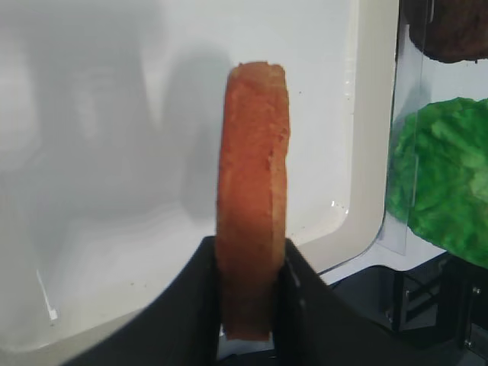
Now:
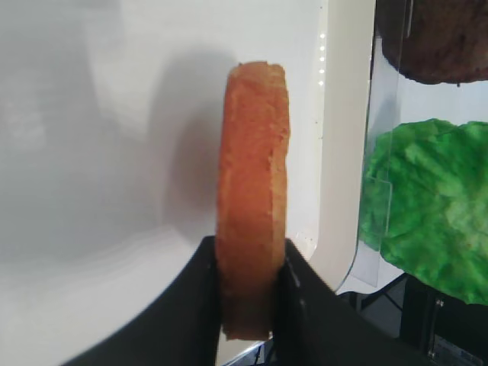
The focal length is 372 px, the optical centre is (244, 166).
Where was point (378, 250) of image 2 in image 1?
[406, 222]
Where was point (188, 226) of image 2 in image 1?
hidden
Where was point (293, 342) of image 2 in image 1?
on the gripper
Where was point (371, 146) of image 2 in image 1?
[401, 124]
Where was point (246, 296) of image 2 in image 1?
moved
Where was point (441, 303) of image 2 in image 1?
[477, 291]
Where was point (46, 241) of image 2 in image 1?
[131, 174]
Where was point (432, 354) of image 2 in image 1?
[469, 343]
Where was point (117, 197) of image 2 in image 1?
[183, 146]
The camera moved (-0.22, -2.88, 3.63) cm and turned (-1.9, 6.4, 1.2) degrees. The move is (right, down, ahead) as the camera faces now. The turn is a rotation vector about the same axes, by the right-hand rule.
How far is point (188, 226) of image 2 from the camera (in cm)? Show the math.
In image 1: hidden, so can't triangulate
Estimated depth ≈ 17.9 cm
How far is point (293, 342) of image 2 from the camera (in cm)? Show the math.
In image 1: it moves with the camera, so can't triangulate
Estimated depth ≈ 7.5 cm
